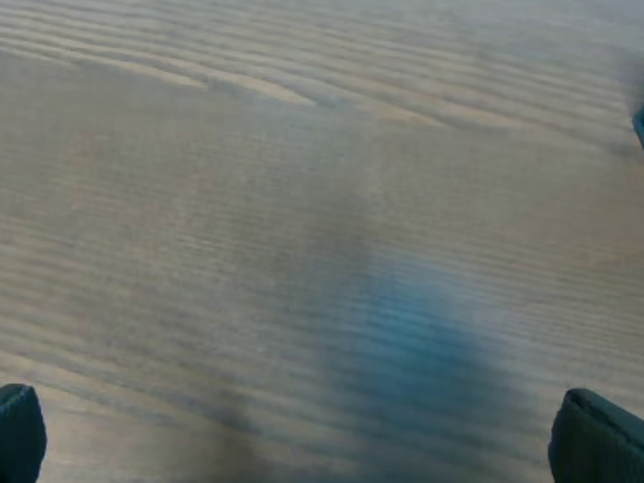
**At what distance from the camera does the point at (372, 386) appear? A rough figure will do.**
roughly 22 cm

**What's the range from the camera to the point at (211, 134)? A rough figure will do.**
roughly 29 cm

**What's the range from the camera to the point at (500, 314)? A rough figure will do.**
roughly 24 cm

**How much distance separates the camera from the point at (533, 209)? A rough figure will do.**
roughly 28 cm

